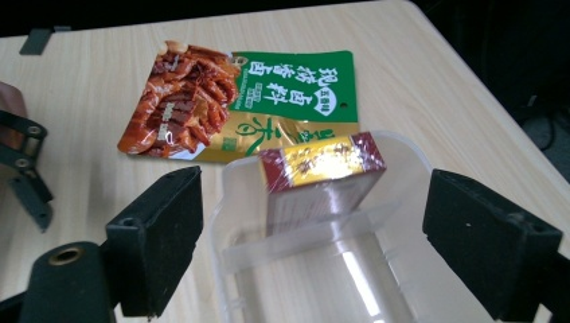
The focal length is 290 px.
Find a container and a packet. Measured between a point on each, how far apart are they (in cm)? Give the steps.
Container: at (351, 269), depth ≈ 23.5 cm
Packet: at (235, 104), depth ≈ 30.1 cm
Difference in the image plane ≈ 17.9 cm
Depth difference = 30.1 − 23.5 = 6.6 cm
Distance = √(difference in the image plane² + depth difference²) = √(17.9² + 6.6²) = 19.1 cm
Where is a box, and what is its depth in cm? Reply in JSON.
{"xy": [321, 172], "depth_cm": 13.8}
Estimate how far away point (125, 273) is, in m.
0.064
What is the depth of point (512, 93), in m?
1.092
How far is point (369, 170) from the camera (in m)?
0.141
